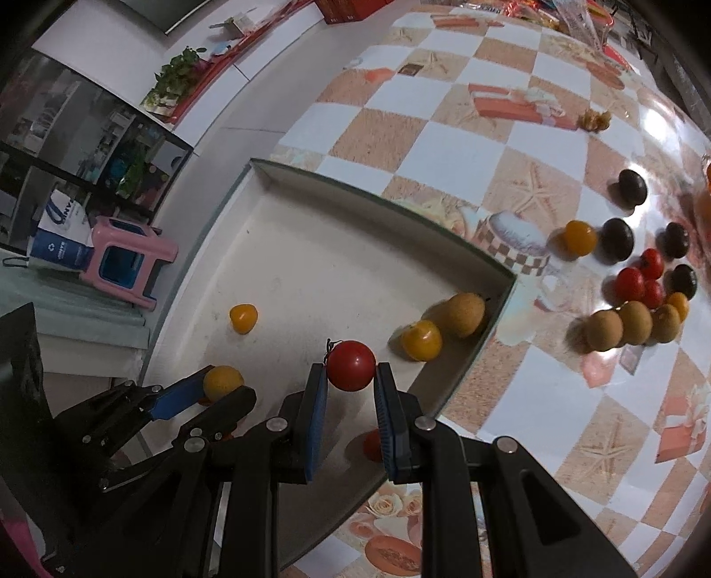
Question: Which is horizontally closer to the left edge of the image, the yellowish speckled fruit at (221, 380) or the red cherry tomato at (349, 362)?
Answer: the yellowish speckled fruit

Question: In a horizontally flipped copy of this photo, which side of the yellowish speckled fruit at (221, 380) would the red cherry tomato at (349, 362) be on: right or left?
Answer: left

